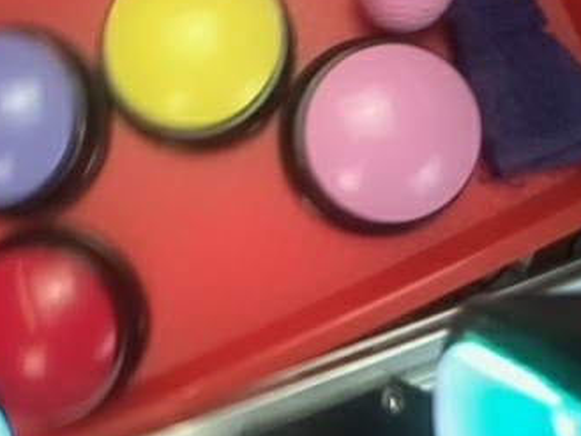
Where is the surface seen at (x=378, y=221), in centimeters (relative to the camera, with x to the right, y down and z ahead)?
(3.6, 0.1, 24.1)

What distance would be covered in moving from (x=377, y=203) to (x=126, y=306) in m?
0.113

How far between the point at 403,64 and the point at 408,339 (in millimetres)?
120

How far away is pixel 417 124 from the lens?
236mm

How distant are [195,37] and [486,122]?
0.427 ft

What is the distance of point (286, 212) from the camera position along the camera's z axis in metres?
0.267

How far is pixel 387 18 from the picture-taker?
244mm

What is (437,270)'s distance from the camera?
26.4cm

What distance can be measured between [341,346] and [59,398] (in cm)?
12.3

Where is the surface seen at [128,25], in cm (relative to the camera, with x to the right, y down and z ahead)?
(-6.4, -7.6, 22.2)

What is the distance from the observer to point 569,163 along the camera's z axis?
0.264 meters

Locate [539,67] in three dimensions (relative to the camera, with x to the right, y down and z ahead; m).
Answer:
(0.109, -0.065, 0.257)

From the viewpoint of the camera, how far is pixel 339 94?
23.6 centimetres

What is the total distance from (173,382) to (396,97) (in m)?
0.157

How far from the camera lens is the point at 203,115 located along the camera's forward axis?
0.755 feet

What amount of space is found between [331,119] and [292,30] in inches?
2.17

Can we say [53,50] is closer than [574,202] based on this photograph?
Yes

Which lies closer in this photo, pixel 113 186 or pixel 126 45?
pixel 126 45

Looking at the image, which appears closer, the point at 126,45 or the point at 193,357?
the point at 126,45

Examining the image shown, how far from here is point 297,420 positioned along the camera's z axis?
0.241 m

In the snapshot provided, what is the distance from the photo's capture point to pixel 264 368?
259mm
